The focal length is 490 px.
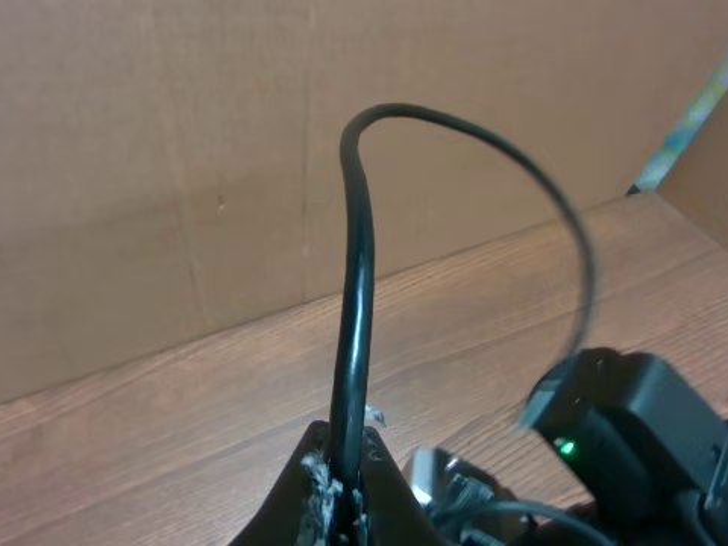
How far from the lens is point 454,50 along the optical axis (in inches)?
20.71

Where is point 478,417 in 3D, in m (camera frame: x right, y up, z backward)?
(0.149, -0.189, -0.647)

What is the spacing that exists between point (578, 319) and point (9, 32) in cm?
76.1

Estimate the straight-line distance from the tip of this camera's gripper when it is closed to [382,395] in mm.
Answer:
577

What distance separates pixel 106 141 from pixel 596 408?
16.67 inches

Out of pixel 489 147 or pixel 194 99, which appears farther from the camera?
pixel 489 147

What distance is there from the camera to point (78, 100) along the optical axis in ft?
1.269

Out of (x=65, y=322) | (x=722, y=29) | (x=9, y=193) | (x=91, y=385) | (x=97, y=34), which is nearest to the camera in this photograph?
(x=97, y=34)

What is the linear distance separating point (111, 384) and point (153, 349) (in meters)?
0.067

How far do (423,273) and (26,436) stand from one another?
58.4 centimetres

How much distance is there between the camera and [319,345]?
0.697 m

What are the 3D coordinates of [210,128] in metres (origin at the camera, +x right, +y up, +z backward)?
(-0.146, 0.137, -0.461)

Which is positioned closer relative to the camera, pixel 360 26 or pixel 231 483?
pixel 360 26

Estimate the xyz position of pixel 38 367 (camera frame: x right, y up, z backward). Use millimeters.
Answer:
(-395, -115, -583)

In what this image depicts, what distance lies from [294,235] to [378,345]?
20.2 centimetres

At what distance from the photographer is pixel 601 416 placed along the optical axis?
218 mm

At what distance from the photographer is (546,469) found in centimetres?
61.2

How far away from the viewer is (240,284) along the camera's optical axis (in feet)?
2.117

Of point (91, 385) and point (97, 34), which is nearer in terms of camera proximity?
point (97, 34)

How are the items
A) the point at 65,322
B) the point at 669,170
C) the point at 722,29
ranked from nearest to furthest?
the point at 65,322 → the point at 722,29 → the point at 669,170

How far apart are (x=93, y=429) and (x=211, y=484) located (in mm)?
166

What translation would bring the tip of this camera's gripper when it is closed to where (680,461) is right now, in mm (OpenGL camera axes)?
(133, -44, -108)

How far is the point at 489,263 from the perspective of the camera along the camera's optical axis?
83.0 cm

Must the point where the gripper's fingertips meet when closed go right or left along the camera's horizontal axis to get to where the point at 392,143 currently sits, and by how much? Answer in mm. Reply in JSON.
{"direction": "right", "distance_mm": 37}

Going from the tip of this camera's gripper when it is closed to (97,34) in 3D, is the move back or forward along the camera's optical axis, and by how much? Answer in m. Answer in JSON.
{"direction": "forward", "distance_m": 0.265}

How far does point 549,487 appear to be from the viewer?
23.51 inches

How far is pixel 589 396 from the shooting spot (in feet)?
0.743
